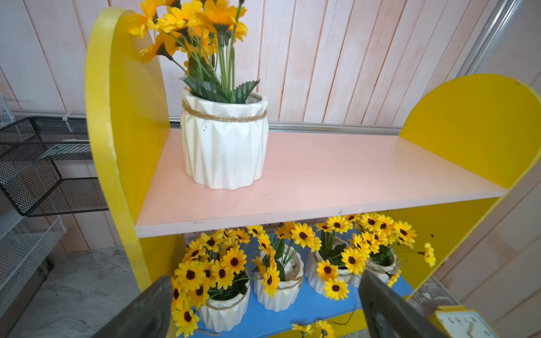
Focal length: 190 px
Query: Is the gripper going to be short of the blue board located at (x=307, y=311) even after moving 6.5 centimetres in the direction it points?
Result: Yes
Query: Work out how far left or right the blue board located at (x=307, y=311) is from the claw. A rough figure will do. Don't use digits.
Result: Right eight centimetres
